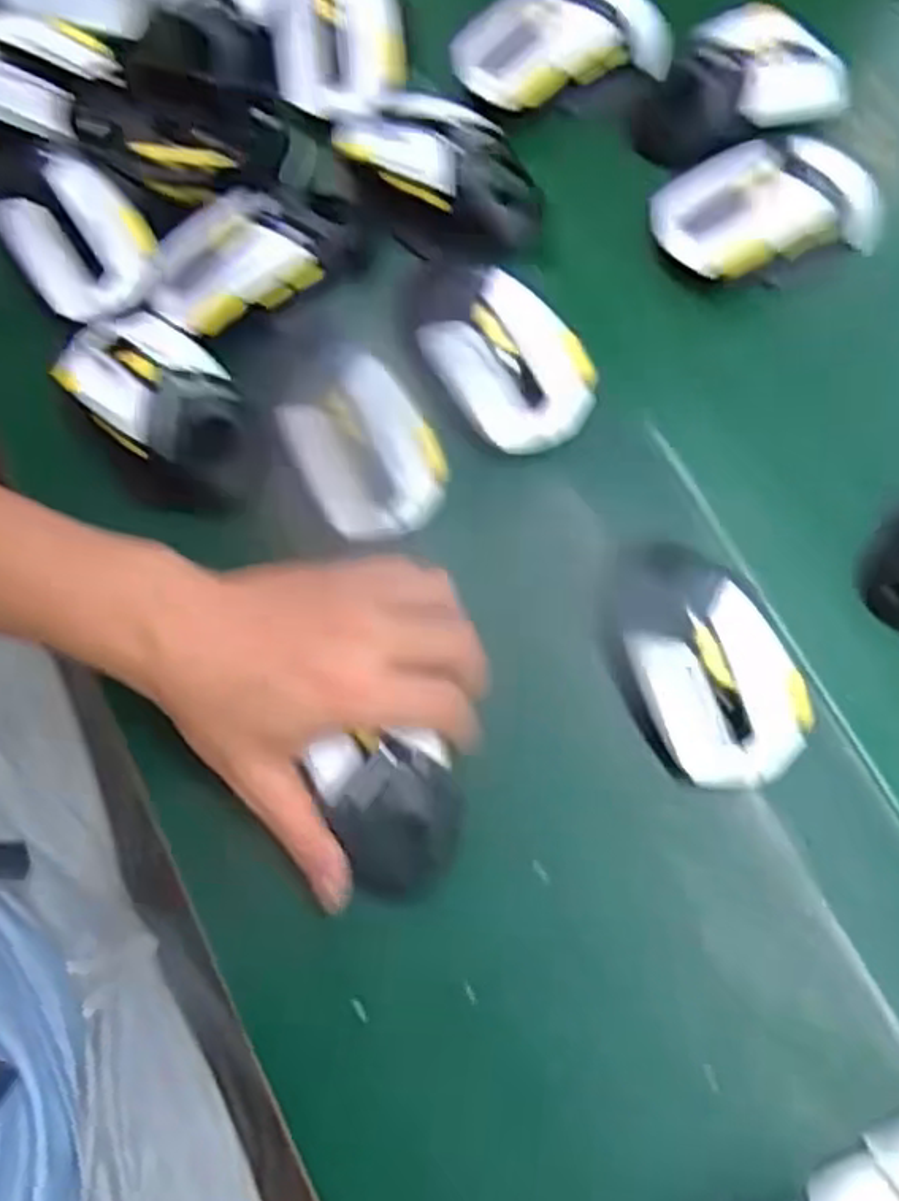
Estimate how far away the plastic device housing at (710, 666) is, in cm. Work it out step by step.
Edge pixels: (629, 551), (767, 787)
True size ≈ 12.3 cm
Size in the image = √((767 − 629)² + (787 − 551)²) = 273 px
Focal length ≈ 950 px
Distance = focal length × true size ÷ size in the image = 950 × 12.3 ÷ 273 = 42.8 cm
